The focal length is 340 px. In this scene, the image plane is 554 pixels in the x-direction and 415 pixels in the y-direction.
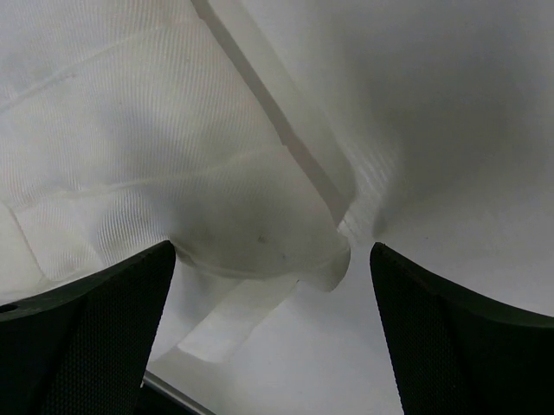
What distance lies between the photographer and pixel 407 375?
10.2cm

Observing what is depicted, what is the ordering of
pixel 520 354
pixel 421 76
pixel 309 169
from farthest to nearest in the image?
pixel 309 169 > pixel 421 76 > pixel 520 354

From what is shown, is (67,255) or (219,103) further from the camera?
(67,255)

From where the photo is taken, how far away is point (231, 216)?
0.133 meters

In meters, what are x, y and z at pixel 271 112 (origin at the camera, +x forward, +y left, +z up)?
(0.125, 0.005, 0.034)

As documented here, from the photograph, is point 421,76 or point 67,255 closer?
point 421,76

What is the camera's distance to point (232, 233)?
0.136m

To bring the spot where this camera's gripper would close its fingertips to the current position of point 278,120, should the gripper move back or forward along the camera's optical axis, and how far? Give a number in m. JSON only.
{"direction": "back", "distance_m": 0.023}

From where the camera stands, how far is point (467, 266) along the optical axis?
0.512 ft

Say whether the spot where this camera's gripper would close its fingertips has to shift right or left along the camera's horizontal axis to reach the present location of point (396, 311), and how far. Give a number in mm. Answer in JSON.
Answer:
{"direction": "right", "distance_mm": 43}

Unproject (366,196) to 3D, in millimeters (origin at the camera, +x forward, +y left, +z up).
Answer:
(141, -34, 3)

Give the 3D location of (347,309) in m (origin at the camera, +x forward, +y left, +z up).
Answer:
(0.193, -0.036, -0.060)

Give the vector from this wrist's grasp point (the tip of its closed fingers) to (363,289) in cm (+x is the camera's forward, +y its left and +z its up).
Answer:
(3.0, -4.8, -2.5)

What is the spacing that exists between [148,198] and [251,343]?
0.145 meters

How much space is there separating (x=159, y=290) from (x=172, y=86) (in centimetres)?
7.5

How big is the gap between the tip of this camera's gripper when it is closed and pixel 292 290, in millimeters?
49

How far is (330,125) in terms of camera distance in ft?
0.406

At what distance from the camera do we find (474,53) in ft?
0.331

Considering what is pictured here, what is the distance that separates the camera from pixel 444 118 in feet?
0.376

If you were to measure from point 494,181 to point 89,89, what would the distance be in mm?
153

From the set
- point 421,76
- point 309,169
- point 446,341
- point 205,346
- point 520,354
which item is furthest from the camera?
point 205,346

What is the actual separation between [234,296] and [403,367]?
0.108 metres

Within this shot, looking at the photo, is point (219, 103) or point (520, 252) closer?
point (219, 103)

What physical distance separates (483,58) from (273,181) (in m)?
0.078

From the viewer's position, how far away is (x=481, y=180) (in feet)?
0.417

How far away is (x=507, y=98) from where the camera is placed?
0.352 feet

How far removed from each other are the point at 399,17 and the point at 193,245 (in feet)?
0.358
